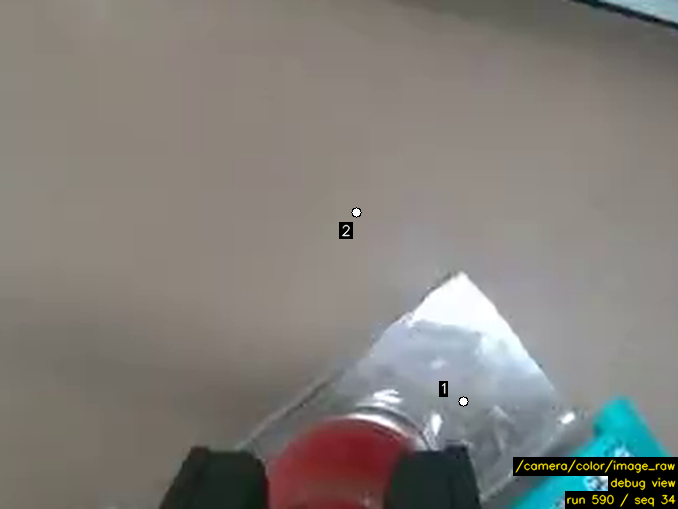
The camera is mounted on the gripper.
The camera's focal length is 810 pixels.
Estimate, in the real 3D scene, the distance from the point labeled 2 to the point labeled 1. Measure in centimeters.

About 19.1 cm

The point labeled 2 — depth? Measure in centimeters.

About 49.2 cm

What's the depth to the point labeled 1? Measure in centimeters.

About 32.5 cm

